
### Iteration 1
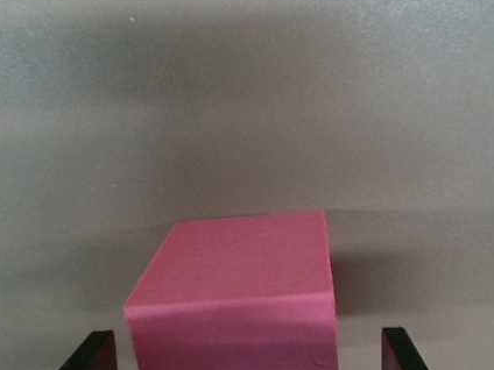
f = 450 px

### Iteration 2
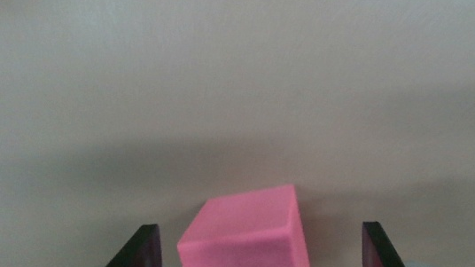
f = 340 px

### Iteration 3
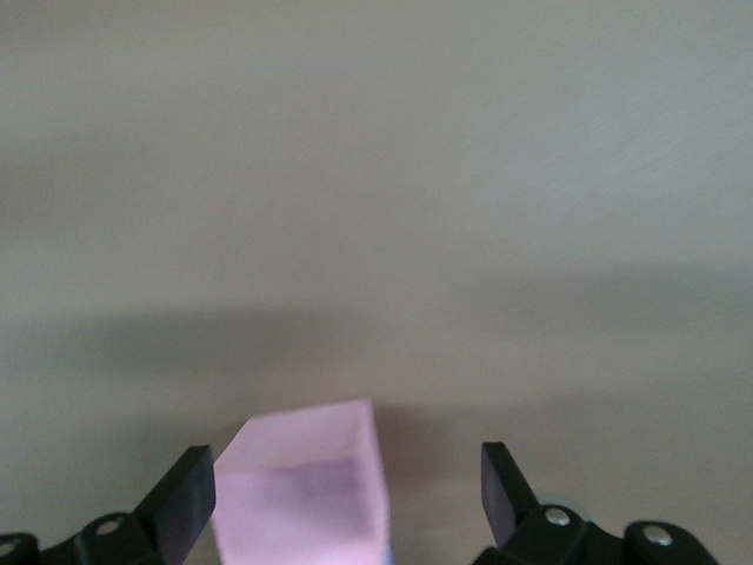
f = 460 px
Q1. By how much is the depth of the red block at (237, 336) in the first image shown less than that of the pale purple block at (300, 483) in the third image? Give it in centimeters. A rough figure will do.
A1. 4 cm

